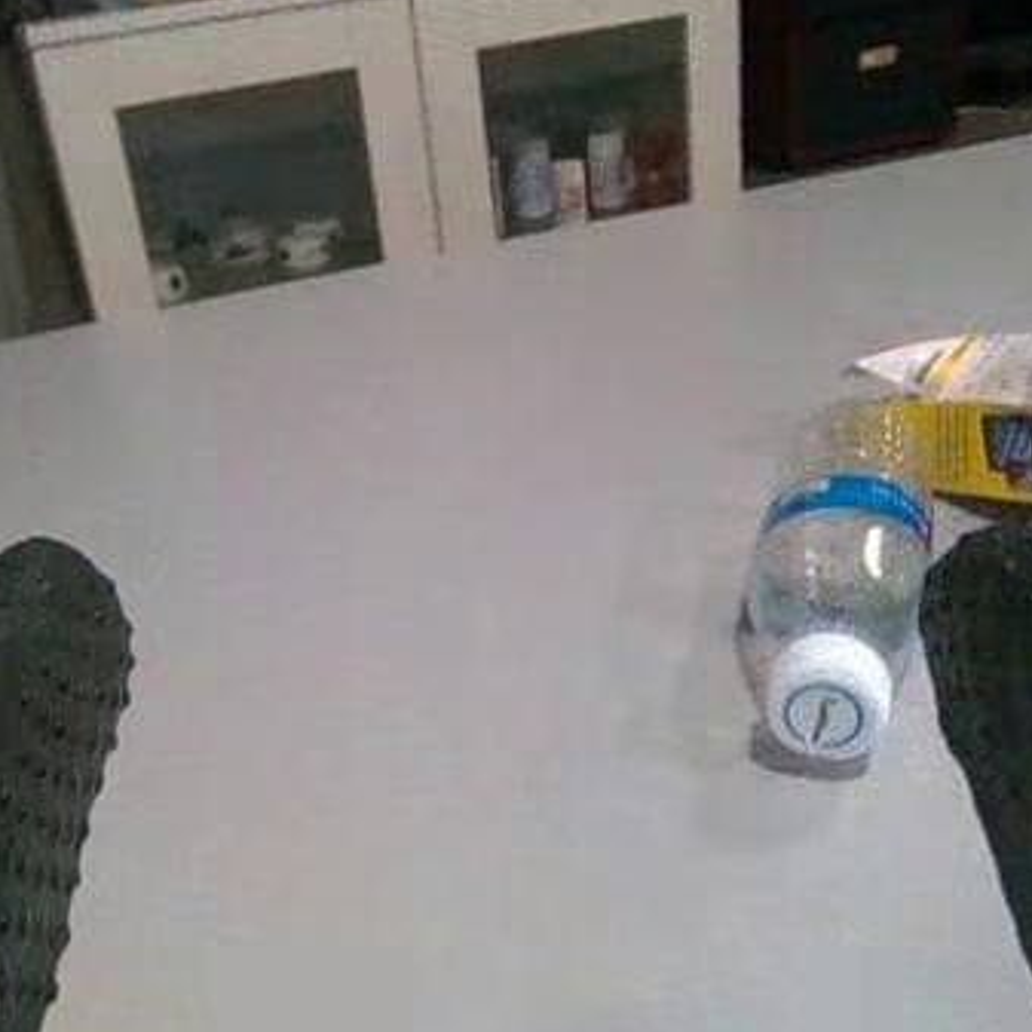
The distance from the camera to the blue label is 14 inches.
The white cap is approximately 1 inch in width.
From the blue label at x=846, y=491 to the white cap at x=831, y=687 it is 3 inches.
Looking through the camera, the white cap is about 12 inches away.
